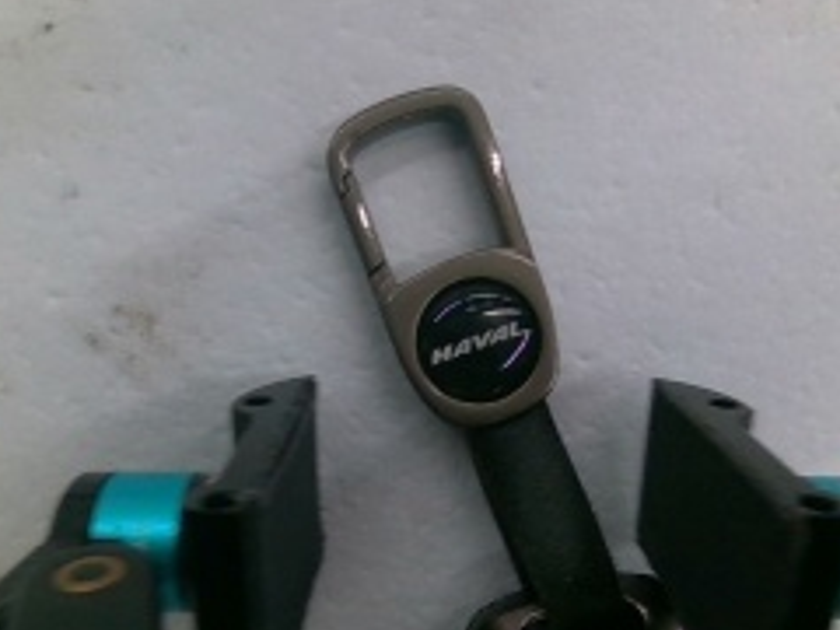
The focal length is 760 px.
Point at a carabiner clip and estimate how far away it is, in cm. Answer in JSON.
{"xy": [467, 316], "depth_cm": 9.7}
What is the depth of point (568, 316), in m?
0.11
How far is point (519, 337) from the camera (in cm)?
9.7
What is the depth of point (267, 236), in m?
0.10
